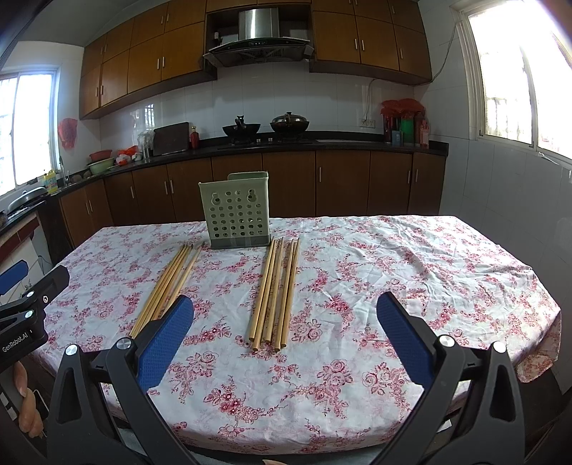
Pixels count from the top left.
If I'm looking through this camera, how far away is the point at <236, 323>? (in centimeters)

26.8

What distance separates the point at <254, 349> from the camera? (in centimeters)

22.7

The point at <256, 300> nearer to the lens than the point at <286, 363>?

No

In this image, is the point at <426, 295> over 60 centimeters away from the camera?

No

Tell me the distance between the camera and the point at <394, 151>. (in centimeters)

147.4

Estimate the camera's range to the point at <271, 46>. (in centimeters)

126.1

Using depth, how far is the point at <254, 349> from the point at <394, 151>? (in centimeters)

170.3

